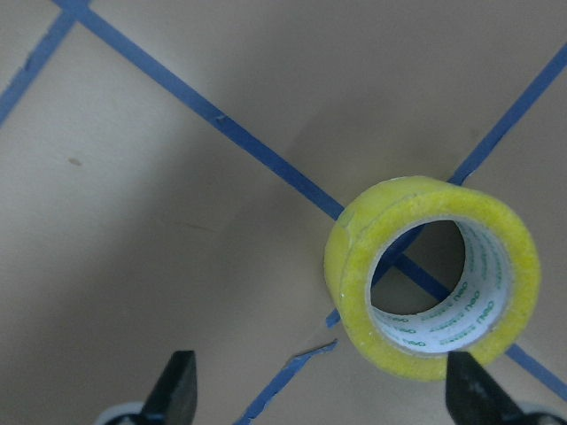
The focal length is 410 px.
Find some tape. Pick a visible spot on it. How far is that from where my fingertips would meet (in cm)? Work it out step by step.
Where the fingertips would meet: pixel (317, 361), depth ≈ 16.0 cm
Tape: pixel (485, 313), depth ≈ 23.6 cm
Ahead = object depth − fingertip depth = 23.6 − 16.0 = 7.6 cm
Right of the fingertips ≈ 10.2 cm
Down from the fingertips ≈ 0.0 cm
Total distance = √(ahead² + right² + down²) = √(7.6² + 10.2² + 0.0²) = 12.7 cm
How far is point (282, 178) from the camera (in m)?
0.251
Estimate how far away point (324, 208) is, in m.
0.257
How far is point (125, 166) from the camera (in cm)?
24.4
